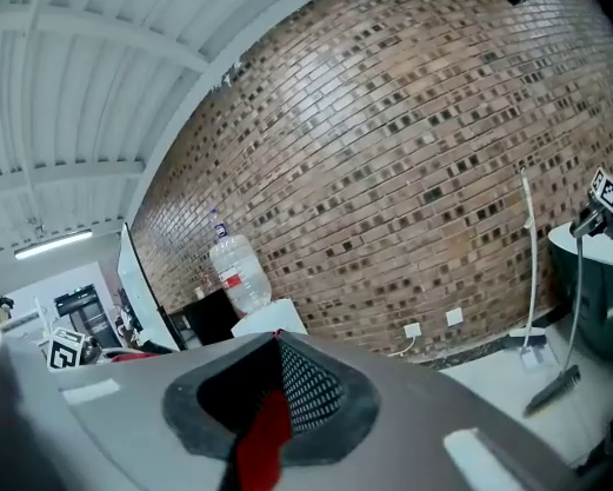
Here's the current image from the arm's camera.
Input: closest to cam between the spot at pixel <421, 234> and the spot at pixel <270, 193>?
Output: The spot at pixel <421, 234>
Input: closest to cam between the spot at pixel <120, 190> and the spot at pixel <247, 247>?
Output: The spot at pixel <247, 247>
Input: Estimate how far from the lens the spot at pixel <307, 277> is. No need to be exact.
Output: ~44 inches
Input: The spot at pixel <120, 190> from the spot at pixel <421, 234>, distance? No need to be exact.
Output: ~137 inches
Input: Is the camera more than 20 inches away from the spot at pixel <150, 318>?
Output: Yes
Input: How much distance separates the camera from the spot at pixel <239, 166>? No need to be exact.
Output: ~43 inches
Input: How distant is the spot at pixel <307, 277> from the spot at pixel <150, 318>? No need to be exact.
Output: ~49 inches
